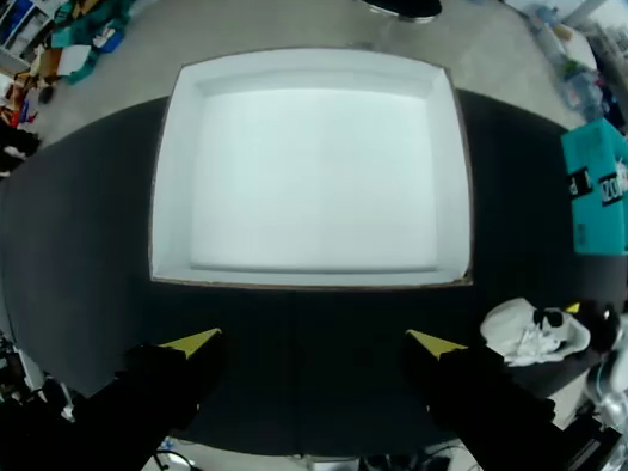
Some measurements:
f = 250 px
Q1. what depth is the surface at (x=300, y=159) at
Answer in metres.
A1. That's 0.355m.

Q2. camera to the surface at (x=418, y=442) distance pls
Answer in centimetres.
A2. About 34.2cm from the camera.

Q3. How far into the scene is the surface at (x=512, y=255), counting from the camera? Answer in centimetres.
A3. 34.6cm from the camera.

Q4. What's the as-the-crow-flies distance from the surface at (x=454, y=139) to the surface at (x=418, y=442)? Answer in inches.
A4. 21.3in or so.

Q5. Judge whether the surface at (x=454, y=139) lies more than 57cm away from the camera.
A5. No

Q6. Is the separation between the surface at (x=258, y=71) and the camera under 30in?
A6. Yes

